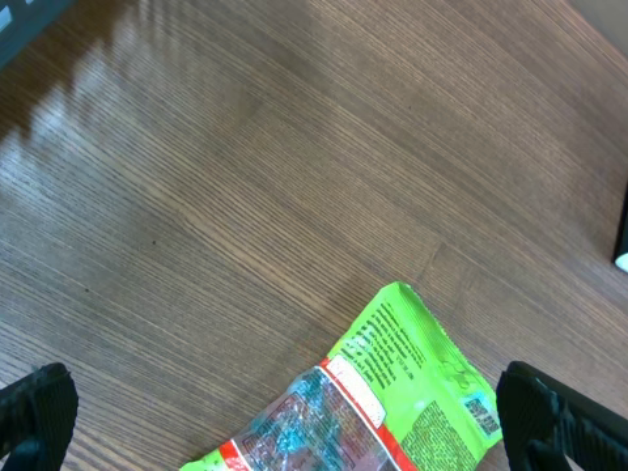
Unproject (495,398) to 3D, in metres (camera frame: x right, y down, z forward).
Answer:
(0.124, 0.112, 0.296)

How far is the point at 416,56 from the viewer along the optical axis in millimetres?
340

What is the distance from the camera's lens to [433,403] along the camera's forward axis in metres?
0.277

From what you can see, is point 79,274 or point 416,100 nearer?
point 79,274

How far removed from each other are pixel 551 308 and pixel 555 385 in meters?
0.302

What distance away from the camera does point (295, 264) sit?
0.277 metres

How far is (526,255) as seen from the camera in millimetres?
347

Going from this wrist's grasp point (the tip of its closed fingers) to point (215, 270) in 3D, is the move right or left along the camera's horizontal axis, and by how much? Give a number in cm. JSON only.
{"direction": "left", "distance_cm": 5.4}

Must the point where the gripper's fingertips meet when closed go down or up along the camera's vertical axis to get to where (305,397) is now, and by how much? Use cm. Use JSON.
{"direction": "down", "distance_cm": 6.0}

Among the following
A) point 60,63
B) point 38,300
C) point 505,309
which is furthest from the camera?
point 505,309

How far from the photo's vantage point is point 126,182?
0.811 feet

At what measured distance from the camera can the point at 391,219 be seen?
30.8 centimetres

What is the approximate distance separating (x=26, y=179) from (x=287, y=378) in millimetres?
191

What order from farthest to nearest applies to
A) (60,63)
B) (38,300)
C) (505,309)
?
(505,309) > (60,63) > (38,300)

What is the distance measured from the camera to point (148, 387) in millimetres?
234

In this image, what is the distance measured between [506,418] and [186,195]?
8.42 inches

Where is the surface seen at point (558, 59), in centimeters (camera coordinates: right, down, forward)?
(22.1, -16.0, 39.7)

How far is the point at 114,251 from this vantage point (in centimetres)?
23.9

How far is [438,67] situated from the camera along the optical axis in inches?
13.63

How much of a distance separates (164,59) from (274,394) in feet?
0.731

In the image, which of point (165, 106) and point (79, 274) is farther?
point (165, 106)

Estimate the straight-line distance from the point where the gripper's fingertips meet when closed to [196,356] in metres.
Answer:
0.168

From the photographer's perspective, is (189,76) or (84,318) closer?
(84,318)

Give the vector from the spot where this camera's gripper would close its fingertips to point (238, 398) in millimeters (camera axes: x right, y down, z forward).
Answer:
(-39, 63, 156)

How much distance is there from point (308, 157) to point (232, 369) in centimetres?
14.7

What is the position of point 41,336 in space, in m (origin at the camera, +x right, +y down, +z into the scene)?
(-0.147, 0.055, 0.219)

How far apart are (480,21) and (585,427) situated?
0.382 metres
